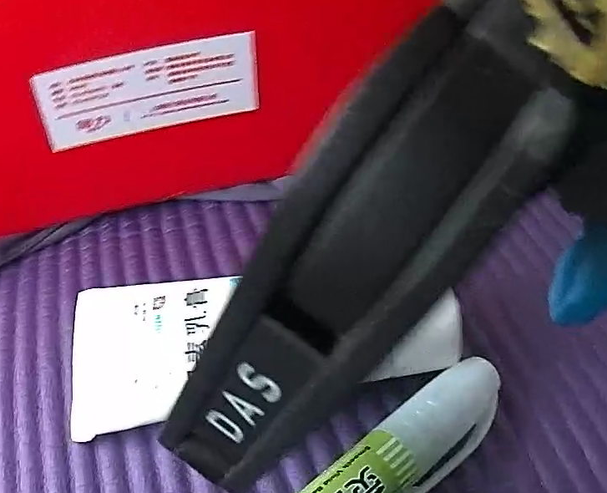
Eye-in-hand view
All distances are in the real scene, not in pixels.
A straight line from the spot at [464, 475] to the spot at [451, 69] would be 13 cm long.
The direct distance between the spot at [361, 202] and the spot at [148, 164] works out to 18 cm.
The z-distance from the camera to the spot at [361, 202] is 9 cm.
As for the spot at [243, 13] and the spot at [524, 429], the farther away is the spot at [243, 13].
The spot at [569, 114] lies at a distance from the spot at [243, 13] of about 17 cm.
The spot at [148, 164] sits 25 cm from the camera.
From where the picture was taken, the spot at [451, 69] is about 8 cm away.
